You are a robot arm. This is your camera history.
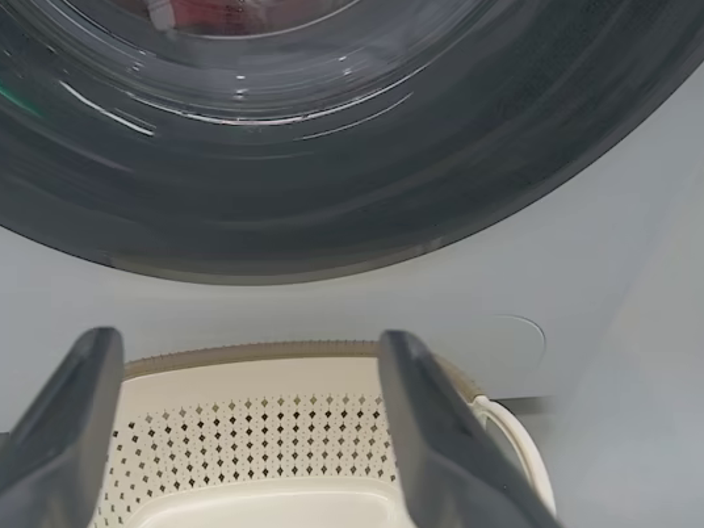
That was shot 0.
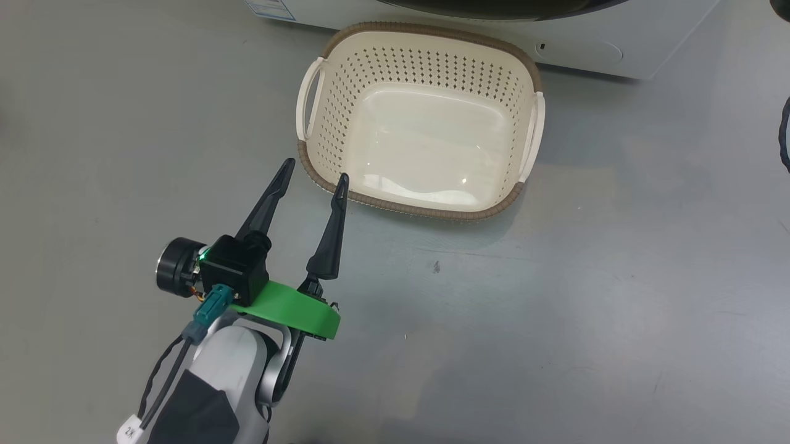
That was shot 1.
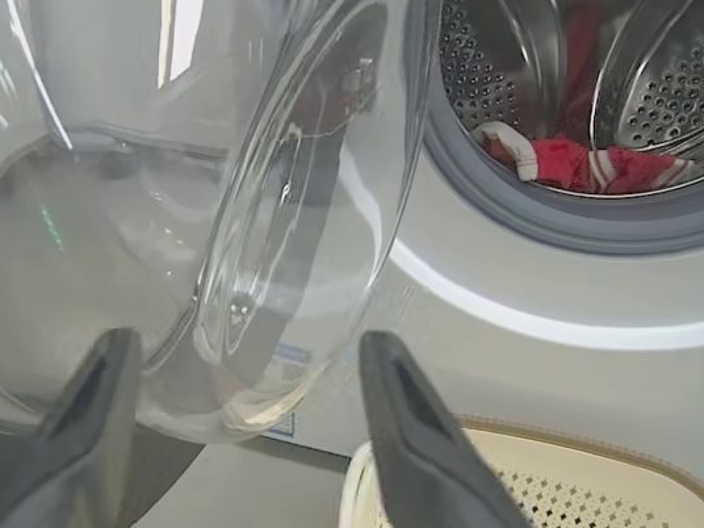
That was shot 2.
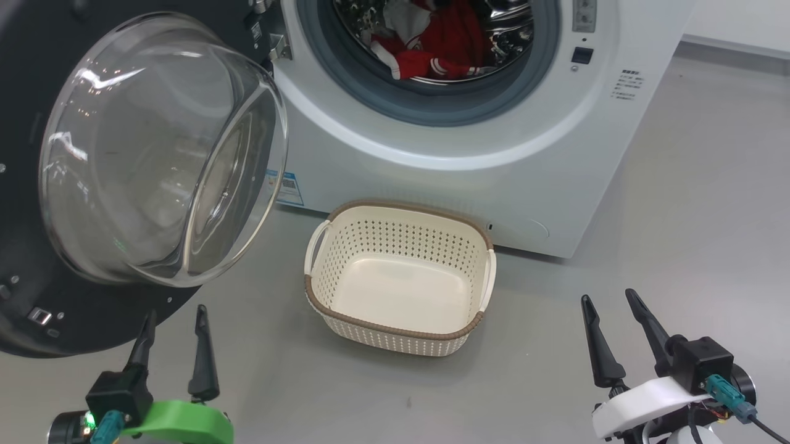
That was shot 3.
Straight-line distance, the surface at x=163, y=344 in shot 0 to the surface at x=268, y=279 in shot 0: 11.7 centimetres.
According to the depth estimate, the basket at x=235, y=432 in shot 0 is 45.0 centimetres from the camera.
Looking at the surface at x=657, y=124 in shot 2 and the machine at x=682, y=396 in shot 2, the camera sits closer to the machine at x=682, y=396 in shot 2.
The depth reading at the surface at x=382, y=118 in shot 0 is 33.1 centimetres.
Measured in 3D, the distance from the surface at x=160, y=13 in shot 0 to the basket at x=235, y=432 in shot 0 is 28.2 centimetres.
